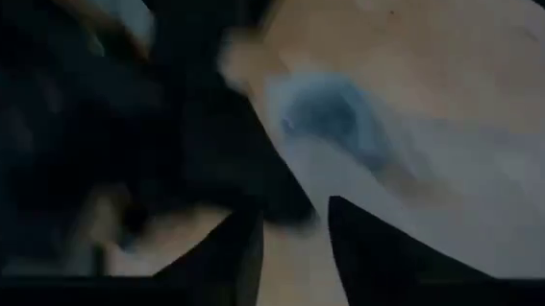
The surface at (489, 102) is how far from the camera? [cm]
29.8
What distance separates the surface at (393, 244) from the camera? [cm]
7.1
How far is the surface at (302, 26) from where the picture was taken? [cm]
47.4
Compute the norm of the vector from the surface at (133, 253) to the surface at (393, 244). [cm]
54.1
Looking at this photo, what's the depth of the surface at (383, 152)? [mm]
340
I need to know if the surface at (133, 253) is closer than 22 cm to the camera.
no
